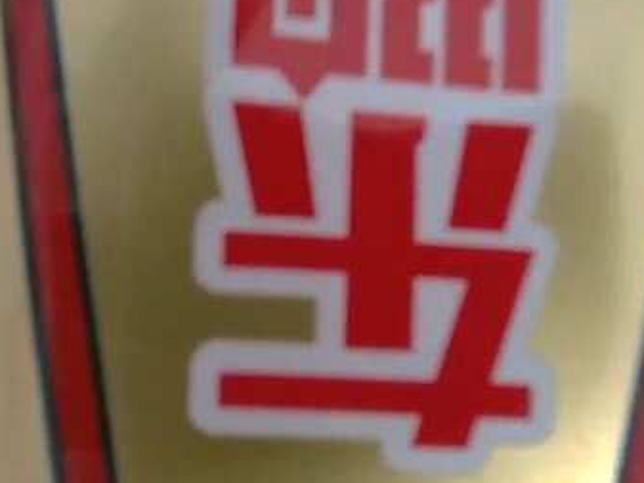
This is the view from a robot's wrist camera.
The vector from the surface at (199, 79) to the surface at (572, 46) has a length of 1.0 inches.
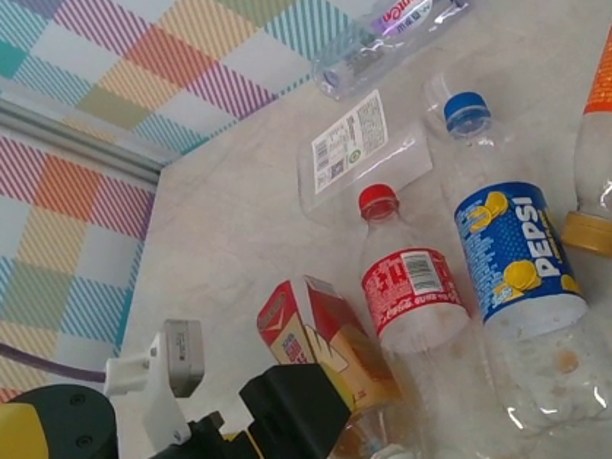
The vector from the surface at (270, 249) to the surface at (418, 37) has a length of 10.3 inches.
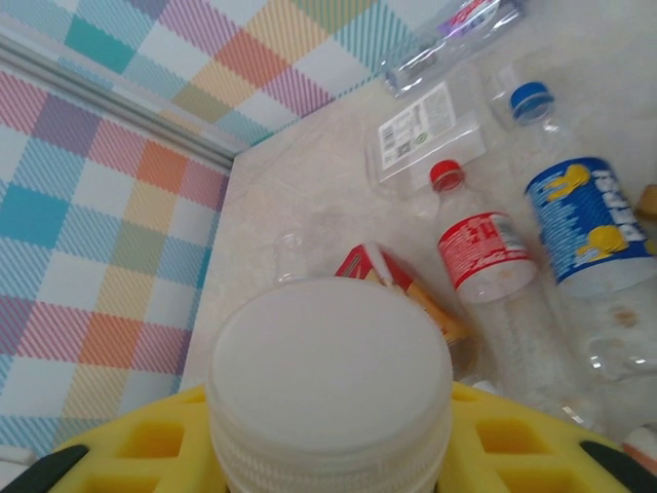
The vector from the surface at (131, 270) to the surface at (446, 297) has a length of 23.7 inches.
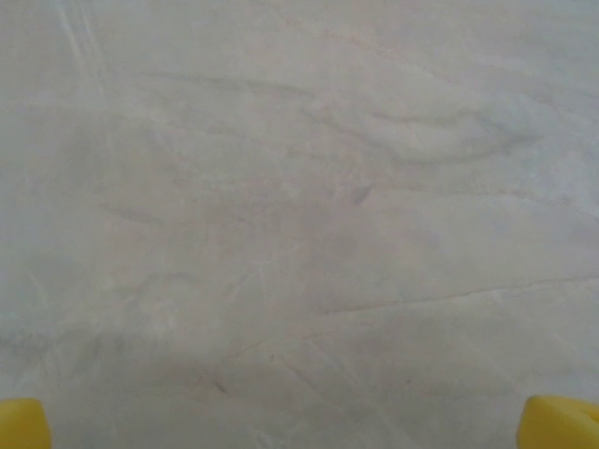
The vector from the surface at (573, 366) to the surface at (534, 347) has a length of 0.5 inches.
